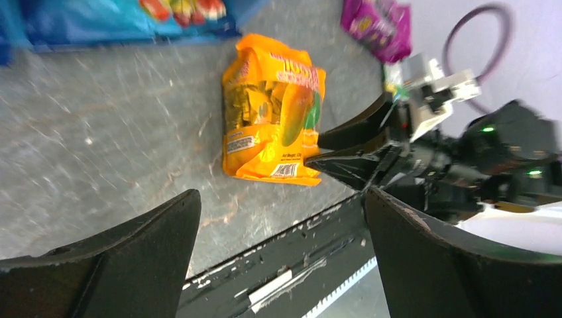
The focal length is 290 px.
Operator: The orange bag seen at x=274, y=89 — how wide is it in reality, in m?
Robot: 0.115 metres, roughly.
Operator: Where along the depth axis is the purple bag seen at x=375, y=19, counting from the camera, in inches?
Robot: Depth: 20.9 inches.
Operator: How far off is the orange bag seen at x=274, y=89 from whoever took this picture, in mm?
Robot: I'd estimate 319 millimetres.
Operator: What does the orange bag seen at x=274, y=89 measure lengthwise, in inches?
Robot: About 6.5 inches, I think.
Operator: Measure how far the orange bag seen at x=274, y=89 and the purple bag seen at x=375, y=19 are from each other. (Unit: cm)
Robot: ~33.2 centimetres
